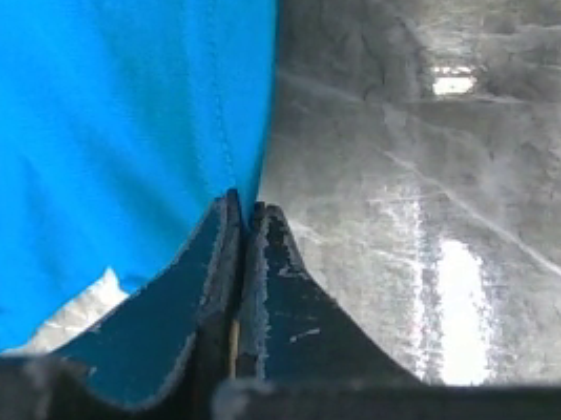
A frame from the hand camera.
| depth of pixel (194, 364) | 0.079 m |
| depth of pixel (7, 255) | 0.250 m |
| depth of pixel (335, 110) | 0.199 m |
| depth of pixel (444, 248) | 0.197 m |
